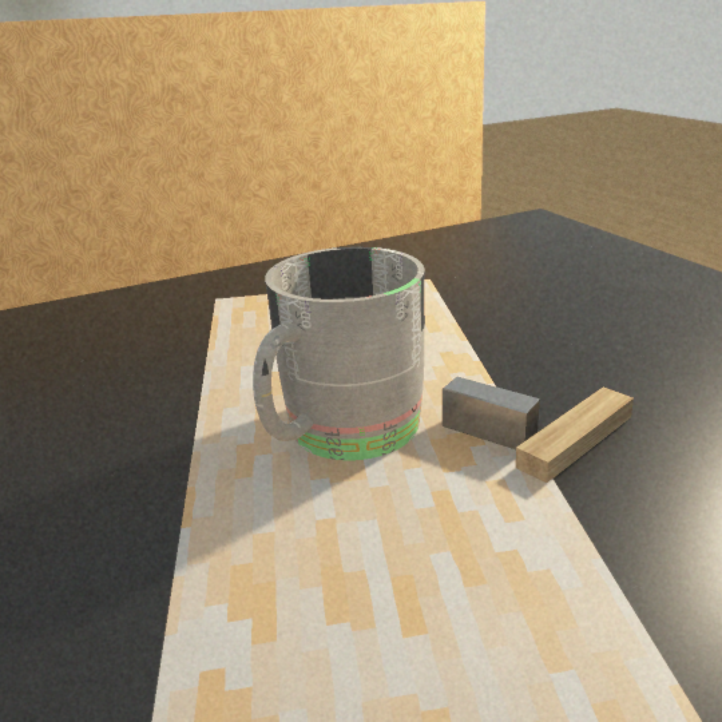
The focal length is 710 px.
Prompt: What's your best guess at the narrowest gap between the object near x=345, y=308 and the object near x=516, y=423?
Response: 0.5 inches

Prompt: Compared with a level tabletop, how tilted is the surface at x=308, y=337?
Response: 89 deg

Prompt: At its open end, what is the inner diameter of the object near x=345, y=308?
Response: 3.3 inches

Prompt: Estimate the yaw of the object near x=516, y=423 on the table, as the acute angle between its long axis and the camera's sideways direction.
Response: 36 deg

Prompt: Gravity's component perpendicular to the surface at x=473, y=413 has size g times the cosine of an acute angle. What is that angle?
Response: 90 deg

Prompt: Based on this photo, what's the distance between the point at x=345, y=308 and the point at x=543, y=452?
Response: 5.4 inches

